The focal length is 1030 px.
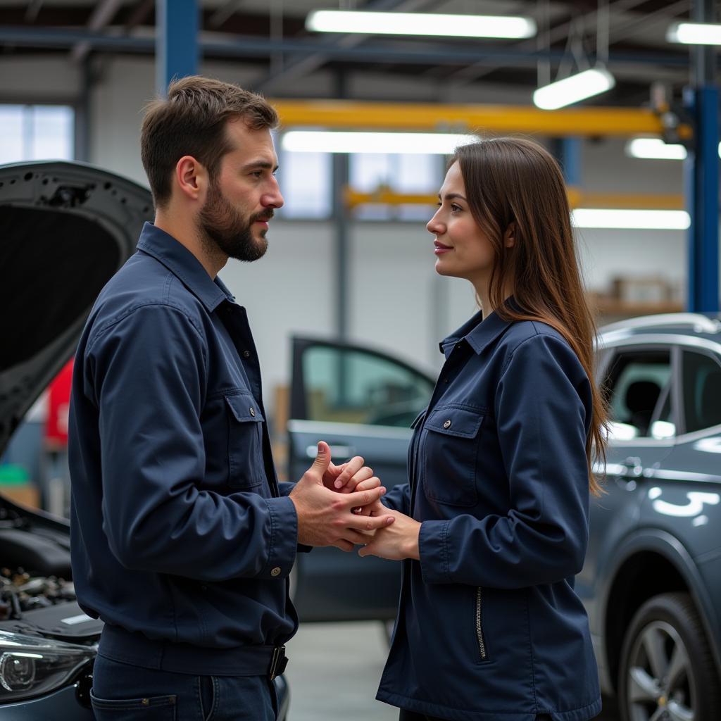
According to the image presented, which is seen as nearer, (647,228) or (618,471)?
(618,471)

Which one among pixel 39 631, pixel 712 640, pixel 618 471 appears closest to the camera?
pixel 39 631

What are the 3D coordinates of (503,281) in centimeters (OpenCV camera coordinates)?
(27, -15, 196)

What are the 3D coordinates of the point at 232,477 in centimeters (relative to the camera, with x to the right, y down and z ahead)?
(-21, 20, 173)

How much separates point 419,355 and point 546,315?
46.3ft

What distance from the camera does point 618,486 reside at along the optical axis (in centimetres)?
394

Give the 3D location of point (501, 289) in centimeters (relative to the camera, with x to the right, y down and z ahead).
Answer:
(27, -13, 196)

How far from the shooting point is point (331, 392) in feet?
49.5

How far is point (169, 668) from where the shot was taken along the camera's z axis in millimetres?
1667

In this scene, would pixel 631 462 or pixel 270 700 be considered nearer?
pixel 270 700

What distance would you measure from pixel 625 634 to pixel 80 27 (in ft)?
37.9

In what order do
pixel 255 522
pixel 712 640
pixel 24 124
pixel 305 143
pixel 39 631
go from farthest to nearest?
pixel 24 124 > pixel 305 143 > pixel 712 640 > pixel 39 631 > pixel 255 522

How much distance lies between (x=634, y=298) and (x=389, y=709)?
11853 mm

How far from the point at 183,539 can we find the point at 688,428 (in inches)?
102

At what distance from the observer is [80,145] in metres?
14.5

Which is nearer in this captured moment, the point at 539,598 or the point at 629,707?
the point at 539,598

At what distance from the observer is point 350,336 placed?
15.5 metres

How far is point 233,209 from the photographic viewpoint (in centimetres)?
184

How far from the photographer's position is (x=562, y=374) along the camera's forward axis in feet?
5.80

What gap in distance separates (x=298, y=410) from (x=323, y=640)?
1657 mm

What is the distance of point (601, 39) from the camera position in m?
13.5

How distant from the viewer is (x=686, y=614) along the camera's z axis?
138 inches

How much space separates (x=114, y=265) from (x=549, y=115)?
792 centimetres
